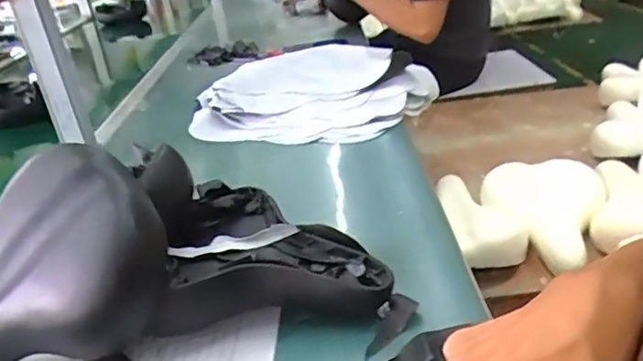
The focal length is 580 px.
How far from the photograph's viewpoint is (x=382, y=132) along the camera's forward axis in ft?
2.936

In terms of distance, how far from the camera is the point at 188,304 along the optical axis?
46.3 centimetres

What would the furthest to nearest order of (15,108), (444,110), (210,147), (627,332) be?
1. (444,110)
2. (15,108)
3. (210,147)
4. (627,332)

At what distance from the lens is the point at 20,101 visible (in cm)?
115.5

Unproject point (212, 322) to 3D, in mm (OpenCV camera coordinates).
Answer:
(-95, 122, 497)

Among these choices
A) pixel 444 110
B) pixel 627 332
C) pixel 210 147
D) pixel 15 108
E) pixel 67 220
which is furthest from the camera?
pixel 444 110

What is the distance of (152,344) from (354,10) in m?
1.457

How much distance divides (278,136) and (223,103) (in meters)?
0.142

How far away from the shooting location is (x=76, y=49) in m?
2.205

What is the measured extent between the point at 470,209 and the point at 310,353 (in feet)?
1.772

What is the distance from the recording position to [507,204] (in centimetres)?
93.2

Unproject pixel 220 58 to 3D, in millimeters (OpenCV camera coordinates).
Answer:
(-256, -309, 1455)

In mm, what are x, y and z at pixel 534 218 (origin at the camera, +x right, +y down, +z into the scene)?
(329, 59, 889)

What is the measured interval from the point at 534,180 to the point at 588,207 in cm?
9.6

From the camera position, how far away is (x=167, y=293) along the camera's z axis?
18.07 inches

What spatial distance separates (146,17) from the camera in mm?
2597

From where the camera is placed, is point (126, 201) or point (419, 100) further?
point (419, 100)

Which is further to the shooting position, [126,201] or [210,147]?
[210,147]

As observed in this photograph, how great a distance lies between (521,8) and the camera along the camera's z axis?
2677 millimetres

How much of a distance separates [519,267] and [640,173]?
0.326 meters

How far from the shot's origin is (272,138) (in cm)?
93.9

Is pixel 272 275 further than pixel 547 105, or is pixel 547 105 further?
pixel 547 105

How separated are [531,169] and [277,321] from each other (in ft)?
2.175
